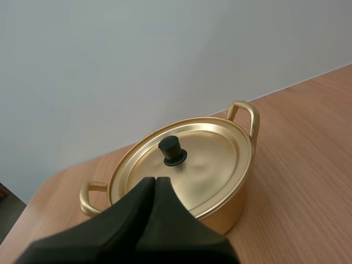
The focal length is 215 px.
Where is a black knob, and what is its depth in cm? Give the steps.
Location: (172, 149)
Opposite edges: (166, 137), (178, 164)
Apparent span = sqrt((178 - 166)^2 + (164 - 137)^2) = 30 px
Real span ≈ 3.2 cm
Distance = focal length * real span / apparent span = 215 * 3.2 / 30 = 22.9 cm
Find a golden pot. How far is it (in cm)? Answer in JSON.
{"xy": [234, 212], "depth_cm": 21.2}
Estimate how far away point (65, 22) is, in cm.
33.1
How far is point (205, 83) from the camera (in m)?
0.40
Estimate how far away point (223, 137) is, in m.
0.26
